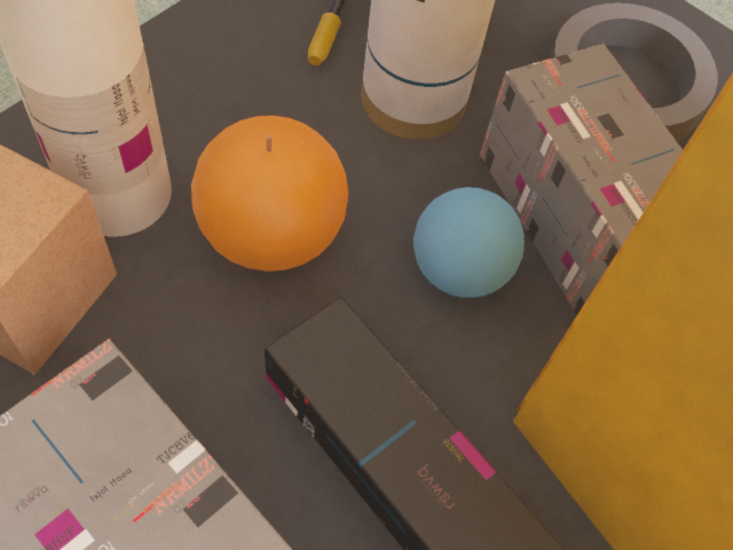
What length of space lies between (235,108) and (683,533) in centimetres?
34.5

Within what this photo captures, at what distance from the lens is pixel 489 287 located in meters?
0.445

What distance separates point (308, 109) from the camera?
53.4cm

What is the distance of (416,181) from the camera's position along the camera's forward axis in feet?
1.685

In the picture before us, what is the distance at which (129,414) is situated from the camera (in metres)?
0.371

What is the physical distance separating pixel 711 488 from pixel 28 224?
305 millimetres

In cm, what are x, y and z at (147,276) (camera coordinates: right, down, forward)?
(-11.9, 0.1, 46.8)

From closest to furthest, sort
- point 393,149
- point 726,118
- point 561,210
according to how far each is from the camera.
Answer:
point 726,118
point 561,210
point 393,149

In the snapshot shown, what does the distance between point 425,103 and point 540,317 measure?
140mm

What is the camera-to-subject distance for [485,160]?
20.56 inches

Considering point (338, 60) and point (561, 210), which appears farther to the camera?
point (338, 60)

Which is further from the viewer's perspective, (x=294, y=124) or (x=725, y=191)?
(x=294, y=124)

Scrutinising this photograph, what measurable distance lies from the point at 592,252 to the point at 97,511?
0.264 meters

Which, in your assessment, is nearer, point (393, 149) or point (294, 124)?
point (294, 124)

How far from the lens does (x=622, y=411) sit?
34.8 centimetres

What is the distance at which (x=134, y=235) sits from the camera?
48.0 cm

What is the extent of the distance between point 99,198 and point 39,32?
0.113 meters

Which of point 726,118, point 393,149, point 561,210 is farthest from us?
point 393,149

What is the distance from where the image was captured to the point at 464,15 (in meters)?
0.445

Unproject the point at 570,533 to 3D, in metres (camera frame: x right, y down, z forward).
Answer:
(0.099, 0.125, 0.417)

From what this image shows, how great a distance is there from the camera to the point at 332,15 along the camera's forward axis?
1.831ft

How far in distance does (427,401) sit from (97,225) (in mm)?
182

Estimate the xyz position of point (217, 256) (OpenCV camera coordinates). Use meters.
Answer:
(-0.083, -0.010, 0.478)
